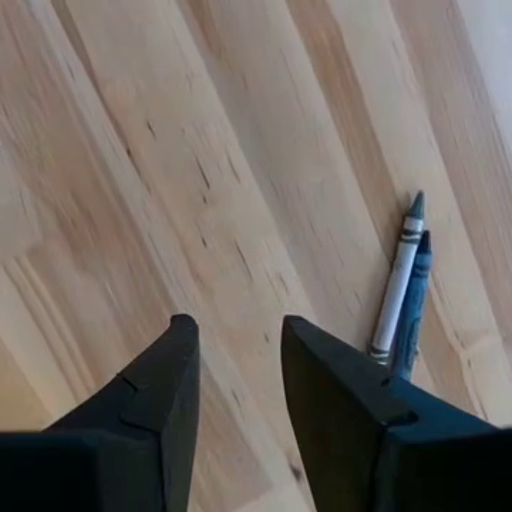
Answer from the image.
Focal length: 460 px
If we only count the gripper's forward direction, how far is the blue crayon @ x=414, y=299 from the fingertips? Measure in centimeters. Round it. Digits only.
11
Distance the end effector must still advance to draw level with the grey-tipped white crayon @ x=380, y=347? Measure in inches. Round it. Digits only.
4
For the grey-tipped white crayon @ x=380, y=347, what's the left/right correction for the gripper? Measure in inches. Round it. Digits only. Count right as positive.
+3
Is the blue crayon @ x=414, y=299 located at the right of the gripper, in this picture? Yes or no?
yes
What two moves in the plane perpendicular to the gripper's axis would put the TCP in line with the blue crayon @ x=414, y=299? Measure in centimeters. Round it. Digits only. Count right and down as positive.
+9, +4
